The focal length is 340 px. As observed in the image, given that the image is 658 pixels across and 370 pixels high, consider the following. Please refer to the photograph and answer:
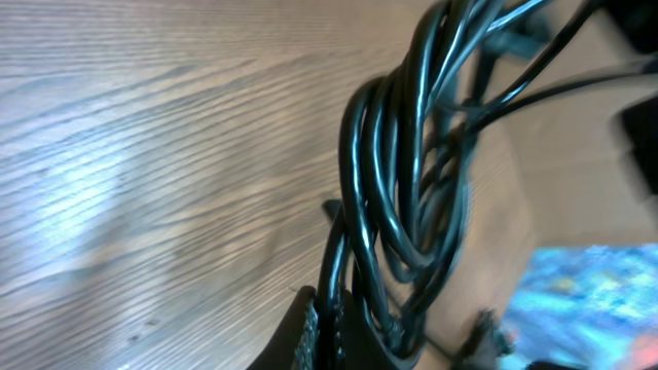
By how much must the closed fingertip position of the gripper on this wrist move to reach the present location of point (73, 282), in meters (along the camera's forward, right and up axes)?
(0.123, -0.168, -0.030)

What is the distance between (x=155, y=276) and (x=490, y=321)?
54.8 centimetres

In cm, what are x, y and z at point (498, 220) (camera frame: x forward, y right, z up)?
(71.5, 36.1, -7.5)

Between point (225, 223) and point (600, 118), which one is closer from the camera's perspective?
point (225, 223)

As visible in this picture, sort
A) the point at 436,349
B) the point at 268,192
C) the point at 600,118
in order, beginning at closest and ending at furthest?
the point at 268,192 < the point at 436,349 < the point at 600,118

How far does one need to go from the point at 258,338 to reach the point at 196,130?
0.195 metres

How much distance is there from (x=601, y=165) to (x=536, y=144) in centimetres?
13.9

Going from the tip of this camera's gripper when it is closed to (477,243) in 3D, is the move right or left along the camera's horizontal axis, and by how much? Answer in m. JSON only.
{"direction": "right", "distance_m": 0.279}

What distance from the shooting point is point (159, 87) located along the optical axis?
0.908ft

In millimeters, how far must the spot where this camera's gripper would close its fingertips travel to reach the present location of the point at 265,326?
240

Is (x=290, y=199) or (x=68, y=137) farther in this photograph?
(x=290, y=199)

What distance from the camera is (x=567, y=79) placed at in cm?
72.3

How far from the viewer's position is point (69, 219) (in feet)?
0.729

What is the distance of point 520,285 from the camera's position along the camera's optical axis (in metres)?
0.980

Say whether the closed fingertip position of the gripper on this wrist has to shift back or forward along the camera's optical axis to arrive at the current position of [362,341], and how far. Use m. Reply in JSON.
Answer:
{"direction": "back", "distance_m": 0.032}

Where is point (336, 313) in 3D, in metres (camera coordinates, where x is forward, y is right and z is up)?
(0.076, 0.001, -0.029)

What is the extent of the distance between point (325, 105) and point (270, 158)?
0.112m

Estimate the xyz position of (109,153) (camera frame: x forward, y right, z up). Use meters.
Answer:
(0.244, -0.162, 0.023)

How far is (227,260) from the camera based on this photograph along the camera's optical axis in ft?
0.962

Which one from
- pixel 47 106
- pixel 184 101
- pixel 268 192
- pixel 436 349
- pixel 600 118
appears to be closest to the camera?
pixel 47 106

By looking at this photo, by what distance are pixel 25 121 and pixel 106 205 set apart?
71mm

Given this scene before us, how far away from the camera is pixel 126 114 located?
25.6 cm

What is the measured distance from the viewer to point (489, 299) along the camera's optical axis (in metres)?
0.630

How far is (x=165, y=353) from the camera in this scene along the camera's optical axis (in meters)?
0.248

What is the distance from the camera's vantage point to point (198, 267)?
0.275 meters

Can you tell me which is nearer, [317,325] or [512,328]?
[317,325]

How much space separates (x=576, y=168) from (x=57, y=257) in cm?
94.0
